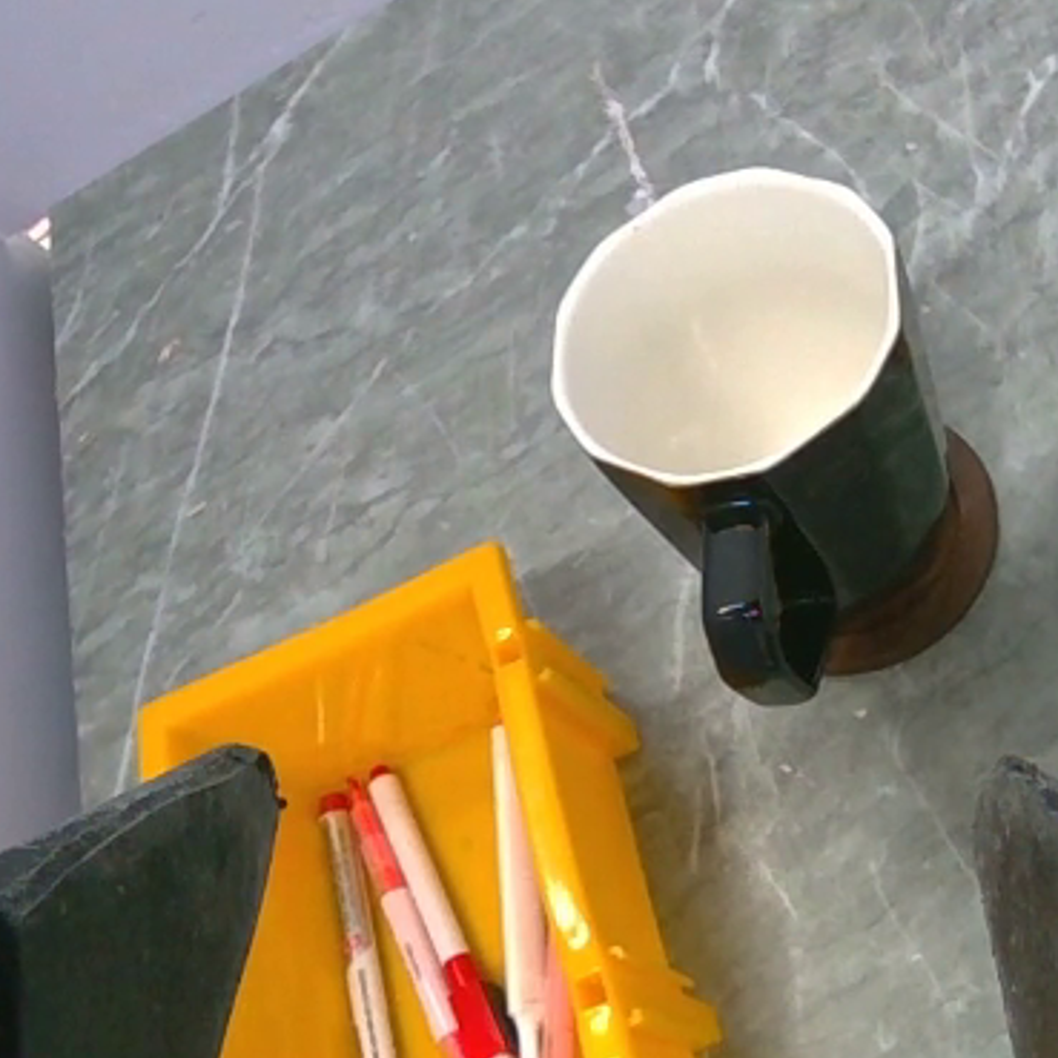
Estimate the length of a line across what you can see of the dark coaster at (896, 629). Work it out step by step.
True span ~ 7.0 cm
Edges: (874, 670), (988, 471)
Span in pixels = sqrt((988 - 874)**2 + (670 - 471)**2) = 229 px
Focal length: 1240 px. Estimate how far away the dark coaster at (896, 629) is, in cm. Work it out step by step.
Depth = focal length * true span / span in pixels = 1240 * 7.0 / 229 = 37.9 cm
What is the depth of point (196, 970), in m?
0.124
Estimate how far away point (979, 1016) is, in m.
0.313
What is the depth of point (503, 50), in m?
0.536
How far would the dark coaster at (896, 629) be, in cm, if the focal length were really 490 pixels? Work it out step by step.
Depth = focal length * true span / span in pixels = 490 * 7.0 / 229 = 15.0 cm
